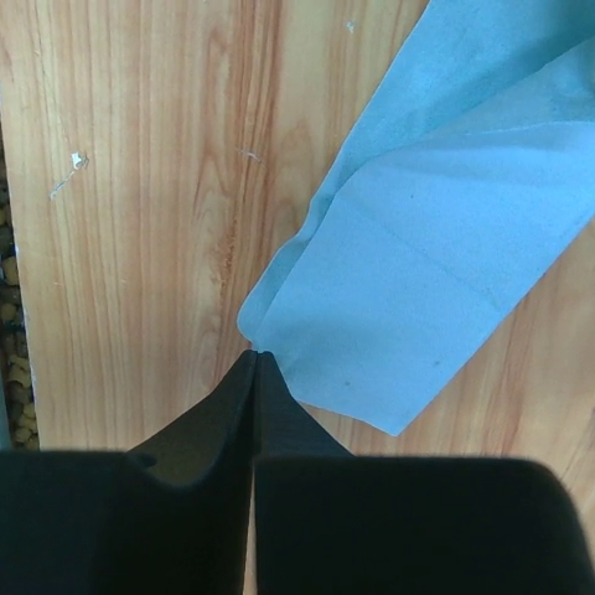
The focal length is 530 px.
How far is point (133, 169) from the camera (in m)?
0.14
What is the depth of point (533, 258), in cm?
14.5
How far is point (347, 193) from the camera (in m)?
0.14
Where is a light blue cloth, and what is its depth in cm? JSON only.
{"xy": [489, 154], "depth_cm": 13.2}
